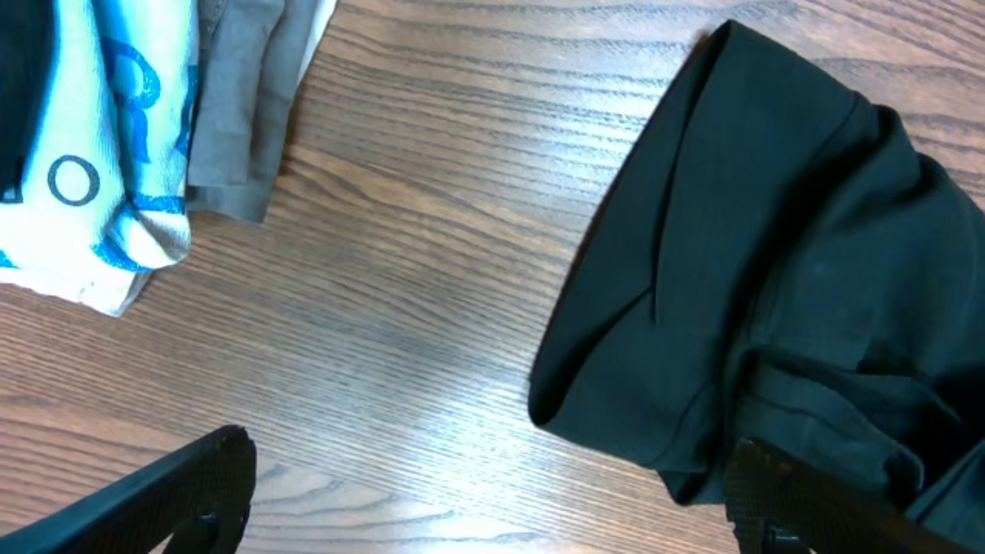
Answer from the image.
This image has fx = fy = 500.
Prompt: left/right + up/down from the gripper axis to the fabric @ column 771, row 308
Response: right: 0.131 meters, down: 0.044 meters

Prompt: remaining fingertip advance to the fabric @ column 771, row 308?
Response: 0.134 meters

